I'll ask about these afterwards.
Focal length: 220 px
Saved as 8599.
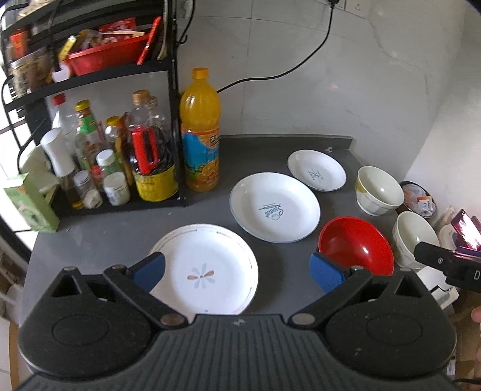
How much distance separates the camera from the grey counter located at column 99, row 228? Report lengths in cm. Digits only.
43.3
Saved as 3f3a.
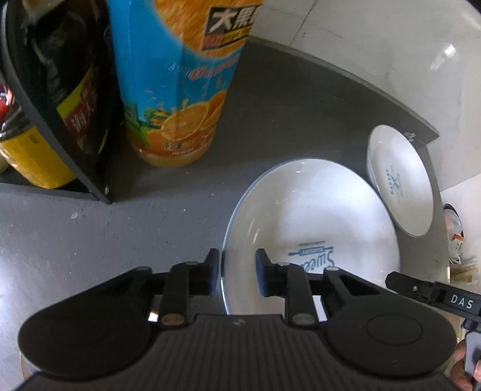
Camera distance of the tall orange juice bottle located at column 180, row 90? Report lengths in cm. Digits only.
10.4
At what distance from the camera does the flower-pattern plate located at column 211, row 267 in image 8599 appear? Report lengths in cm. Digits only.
39.3
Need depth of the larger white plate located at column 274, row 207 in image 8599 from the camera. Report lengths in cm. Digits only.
51.0
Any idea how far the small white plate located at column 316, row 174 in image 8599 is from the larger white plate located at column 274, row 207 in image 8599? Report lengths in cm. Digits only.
19.1
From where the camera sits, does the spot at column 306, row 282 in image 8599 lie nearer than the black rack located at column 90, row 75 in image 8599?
no
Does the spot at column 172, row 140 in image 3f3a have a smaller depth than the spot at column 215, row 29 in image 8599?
yes
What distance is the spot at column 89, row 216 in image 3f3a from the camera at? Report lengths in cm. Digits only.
16.7
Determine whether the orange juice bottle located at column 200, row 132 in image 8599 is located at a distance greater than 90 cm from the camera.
no
